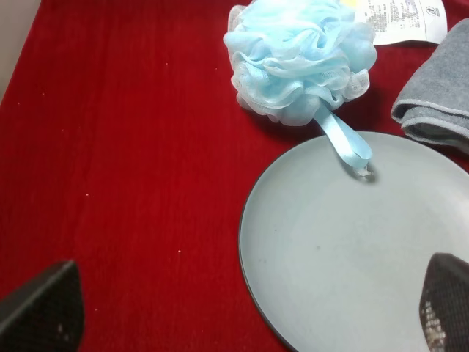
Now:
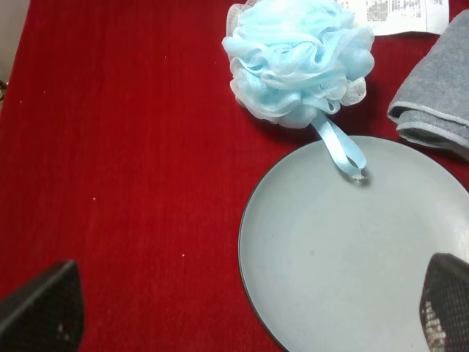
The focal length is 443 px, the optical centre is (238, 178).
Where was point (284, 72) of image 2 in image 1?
[286, 58]
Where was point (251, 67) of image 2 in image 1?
[253, 59]
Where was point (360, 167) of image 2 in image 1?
[366, 159]
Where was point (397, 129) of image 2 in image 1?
[402, 127]
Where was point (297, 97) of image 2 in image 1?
[300, 85]
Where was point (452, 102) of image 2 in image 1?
[457, 98]
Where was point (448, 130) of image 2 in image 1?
[455, 124]
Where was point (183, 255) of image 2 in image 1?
[179, 251]
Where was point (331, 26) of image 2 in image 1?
[332, 17]
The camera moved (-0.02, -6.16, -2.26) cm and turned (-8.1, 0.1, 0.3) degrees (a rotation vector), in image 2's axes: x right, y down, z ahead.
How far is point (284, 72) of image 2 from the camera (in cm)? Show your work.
Match in image 1: (286, 58)
Lens distortion: small
With the camera's turn undone = (286, 58) rotated by (8.1, -0.1, -0.3) degrees = (287, -13)
Disparity in y = -13 - 72 = -85 px
Pixels from centre = -13 - 178 = -191 px
Depth = (focal length * move down - pixels from centre * move ahead) / disparity = (443 * (-6.16) - (-191) * (-2.26)) / (-85) = (-2728.88 - 431.66) / (-85) = -3160.54 / (-85) = 37.2 cm
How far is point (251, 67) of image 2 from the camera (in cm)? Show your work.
Match in image 1: (253, 59)
Lens distortion: small
With the camera's turn undone = (253, 59) rotated by (8.1, -0.1, -0.3) degrees = (252, -11)
Disparity in y = -11 - 67 = -78 px
Pixels from centre = -11 - 178 = -189 px
Depth = (focal length * move down - pixels from centre * move ahead) / disparity = (443 * (-6.16) - (-189) * (-2.26)) / (-78) = (-2728.88 - 427.14) / (-78) = -3156.02 / (-78) = 40.5 cm
